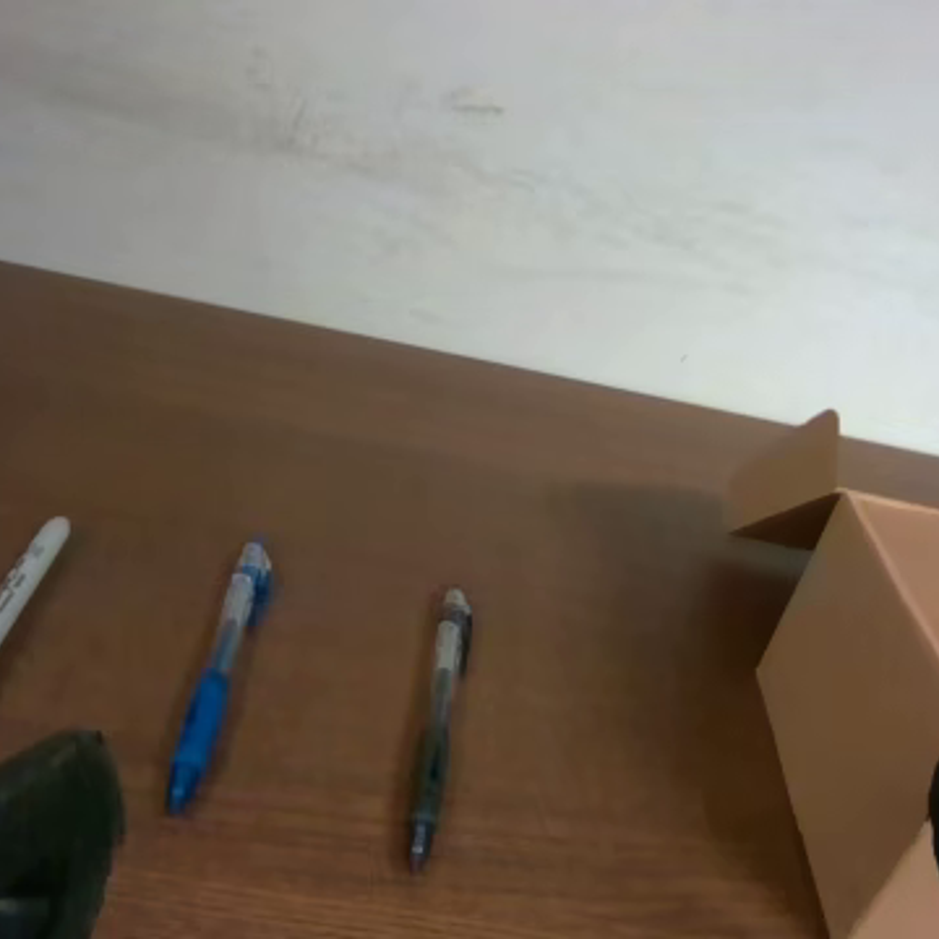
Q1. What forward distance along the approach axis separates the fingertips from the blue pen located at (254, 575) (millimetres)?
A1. About 233 millimetres

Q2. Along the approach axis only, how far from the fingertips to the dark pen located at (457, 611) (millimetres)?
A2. About 235 millimetres

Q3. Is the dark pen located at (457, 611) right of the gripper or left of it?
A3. Left

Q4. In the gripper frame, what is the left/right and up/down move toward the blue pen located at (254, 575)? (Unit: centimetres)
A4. Left 12.1 centimetres, then down 12.7 centimetres

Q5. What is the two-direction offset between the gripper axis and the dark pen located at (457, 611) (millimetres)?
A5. Left 35 millimetres, then down 147 millimetres

